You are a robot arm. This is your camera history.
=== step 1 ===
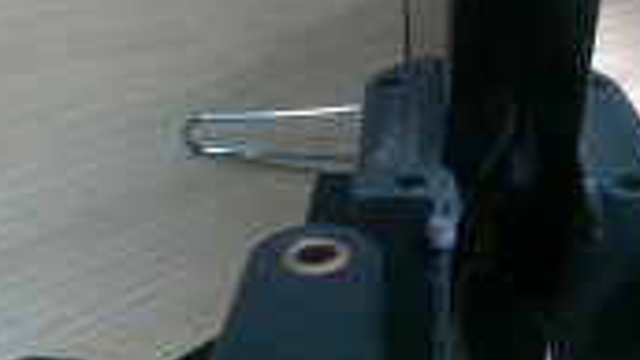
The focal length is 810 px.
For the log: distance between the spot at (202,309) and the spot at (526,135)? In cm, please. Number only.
15.7
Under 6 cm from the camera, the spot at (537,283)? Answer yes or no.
no
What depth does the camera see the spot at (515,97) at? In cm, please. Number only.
7.8
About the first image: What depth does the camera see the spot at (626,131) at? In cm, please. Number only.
8.6
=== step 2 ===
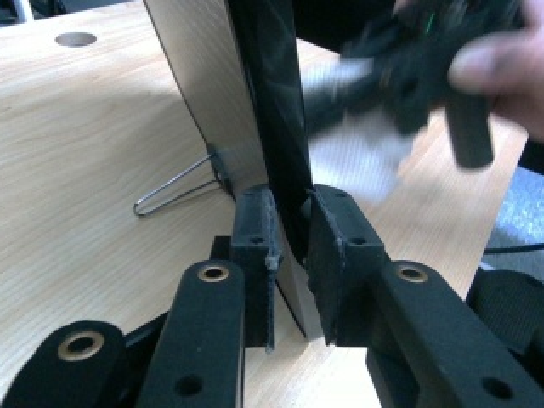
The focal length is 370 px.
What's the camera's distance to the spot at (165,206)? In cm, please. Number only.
27.4
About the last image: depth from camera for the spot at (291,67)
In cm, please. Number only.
8.4
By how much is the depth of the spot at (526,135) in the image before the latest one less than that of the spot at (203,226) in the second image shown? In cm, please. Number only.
18.6
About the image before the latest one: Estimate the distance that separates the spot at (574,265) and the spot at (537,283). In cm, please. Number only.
0.7
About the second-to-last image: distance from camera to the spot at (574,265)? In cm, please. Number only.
8.2
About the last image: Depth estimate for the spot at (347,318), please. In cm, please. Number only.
8.2
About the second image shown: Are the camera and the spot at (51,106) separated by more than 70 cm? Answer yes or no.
no
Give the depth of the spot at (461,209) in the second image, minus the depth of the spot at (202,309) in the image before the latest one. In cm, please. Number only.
9.7
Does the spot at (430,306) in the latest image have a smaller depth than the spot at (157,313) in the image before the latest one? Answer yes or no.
yes
